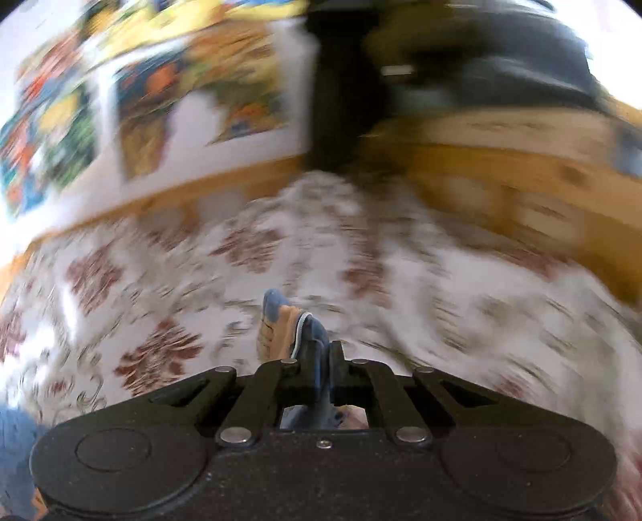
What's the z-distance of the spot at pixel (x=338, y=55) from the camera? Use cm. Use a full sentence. The spot at pixel (x=338, y=55) has a depth from the camera of 41.7 cm.
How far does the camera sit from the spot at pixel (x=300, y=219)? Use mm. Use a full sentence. The distance between the lens and the spot at pixel (x=300, y=219) is 594 mm.
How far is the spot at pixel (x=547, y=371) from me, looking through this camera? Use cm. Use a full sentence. The range from the camera to the spot at pixel (x=547, y=371) is 17.6 cm.
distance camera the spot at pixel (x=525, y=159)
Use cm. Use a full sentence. The distance between the lens and the spot at pixel (x=525, y=159) is 32.7 cm.
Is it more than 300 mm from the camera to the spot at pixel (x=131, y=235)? yes
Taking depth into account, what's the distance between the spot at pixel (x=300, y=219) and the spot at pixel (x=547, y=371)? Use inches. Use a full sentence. As the crow flies, the spot at pixel (x=300, y=219) to the spot at pixel (x=547, y=371) is 20.0 in.
